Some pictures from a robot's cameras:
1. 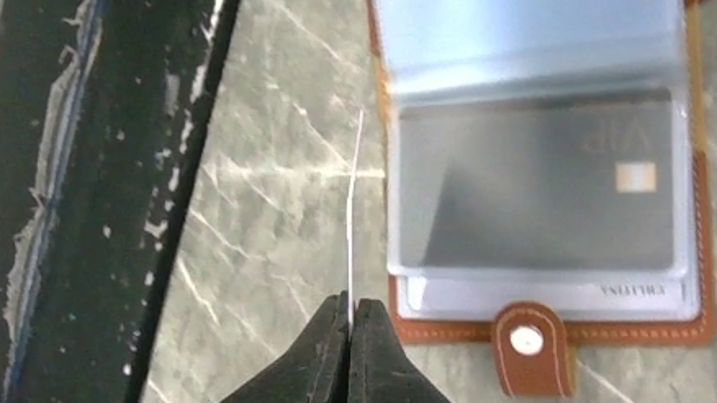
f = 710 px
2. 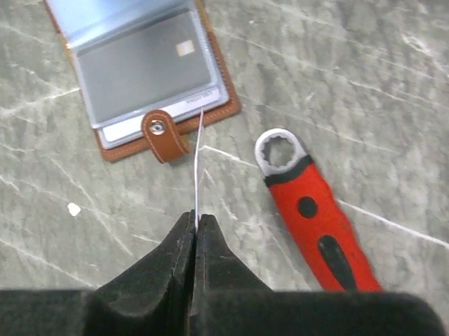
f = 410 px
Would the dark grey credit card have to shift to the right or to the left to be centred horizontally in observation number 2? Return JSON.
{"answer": "right"}

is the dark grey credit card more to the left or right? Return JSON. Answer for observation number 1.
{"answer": "right"}

